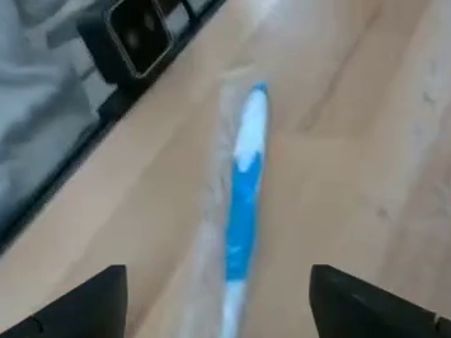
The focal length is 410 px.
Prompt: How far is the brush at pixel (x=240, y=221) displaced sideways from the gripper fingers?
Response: 0.014 m to the right

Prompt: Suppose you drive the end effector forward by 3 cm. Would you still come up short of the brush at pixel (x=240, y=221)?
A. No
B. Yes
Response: B. Yes

